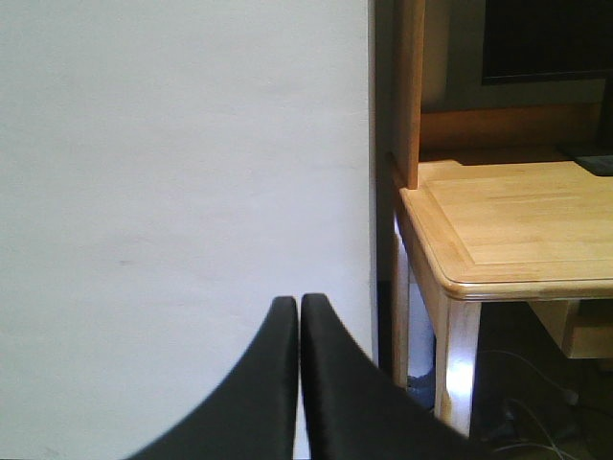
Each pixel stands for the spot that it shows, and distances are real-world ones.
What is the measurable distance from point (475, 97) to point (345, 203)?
390 millimetres

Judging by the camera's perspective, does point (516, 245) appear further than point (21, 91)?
No

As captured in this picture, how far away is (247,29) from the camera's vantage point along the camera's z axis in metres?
0.712

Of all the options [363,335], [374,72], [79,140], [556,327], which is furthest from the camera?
[363,335]

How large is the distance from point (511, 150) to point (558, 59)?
199 mm

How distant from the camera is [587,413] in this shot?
48.54 inches

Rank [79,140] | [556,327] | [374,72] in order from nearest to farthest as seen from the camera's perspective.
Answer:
1. [556,327]
2. [374,72]
3. [79,140]

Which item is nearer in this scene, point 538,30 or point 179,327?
point 538,30

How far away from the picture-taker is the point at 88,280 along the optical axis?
0.896 metres

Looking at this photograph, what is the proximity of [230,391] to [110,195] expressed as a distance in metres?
0.814

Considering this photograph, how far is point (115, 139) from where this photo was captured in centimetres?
78.7

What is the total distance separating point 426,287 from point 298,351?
22.70 inches

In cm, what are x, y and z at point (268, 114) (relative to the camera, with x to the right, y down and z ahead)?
(-4.5, -15.1, 75.9)

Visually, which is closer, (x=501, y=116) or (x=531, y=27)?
(x=531, y=27)

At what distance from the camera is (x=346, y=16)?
0.699m

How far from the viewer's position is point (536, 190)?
75.0 centimetres

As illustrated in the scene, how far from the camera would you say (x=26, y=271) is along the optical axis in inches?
35.34

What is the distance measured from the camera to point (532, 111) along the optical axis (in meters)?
0.945

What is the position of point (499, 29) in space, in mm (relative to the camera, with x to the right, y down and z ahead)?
(323, -287, 768)

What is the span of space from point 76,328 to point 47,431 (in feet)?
0.997

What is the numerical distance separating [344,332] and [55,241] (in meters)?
0.893

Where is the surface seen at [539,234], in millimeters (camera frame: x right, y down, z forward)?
(311, 32, 616)

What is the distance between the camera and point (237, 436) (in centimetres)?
6.3
